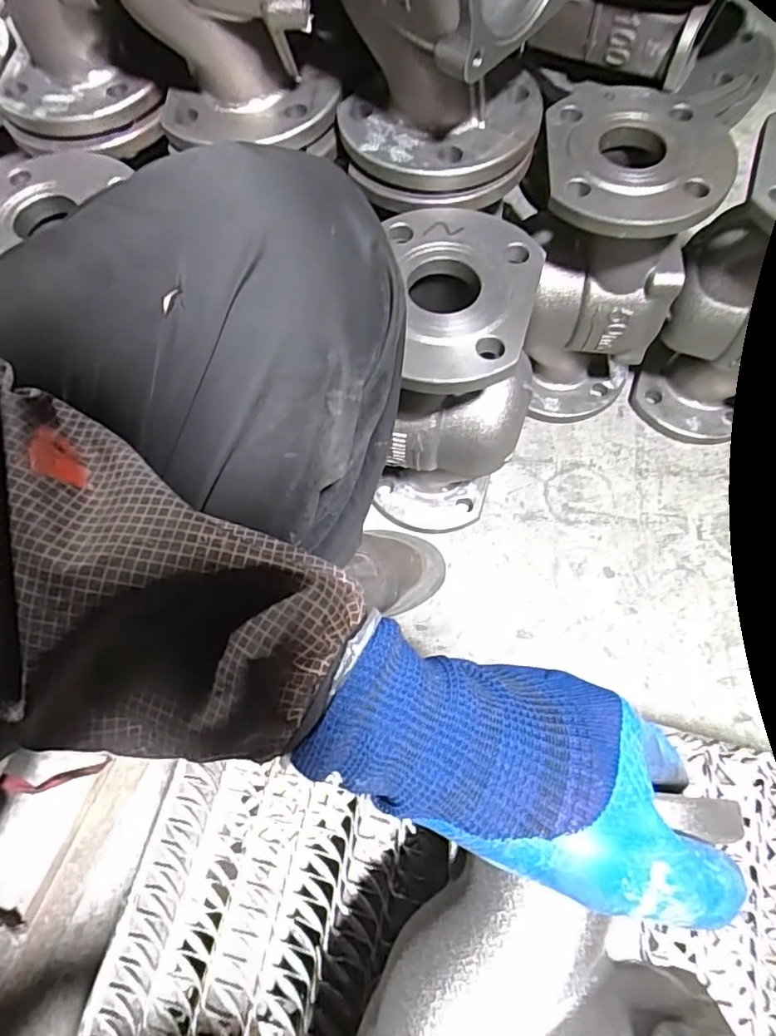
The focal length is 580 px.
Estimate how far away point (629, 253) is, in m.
0.506
